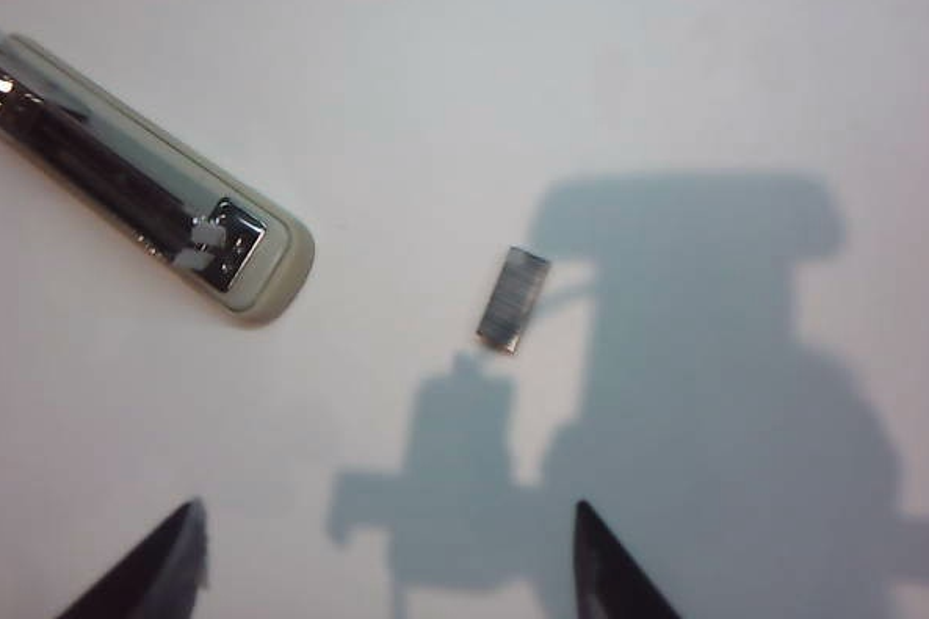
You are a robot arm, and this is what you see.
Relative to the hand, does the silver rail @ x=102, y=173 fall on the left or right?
left
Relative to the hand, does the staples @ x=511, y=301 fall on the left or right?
right
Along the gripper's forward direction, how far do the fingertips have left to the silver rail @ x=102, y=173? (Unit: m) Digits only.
0.141
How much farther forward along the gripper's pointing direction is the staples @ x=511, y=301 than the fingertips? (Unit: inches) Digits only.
4.5
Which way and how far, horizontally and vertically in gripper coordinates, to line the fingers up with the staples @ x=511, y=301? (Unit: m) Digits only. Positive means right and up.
[0.024, -0.047]
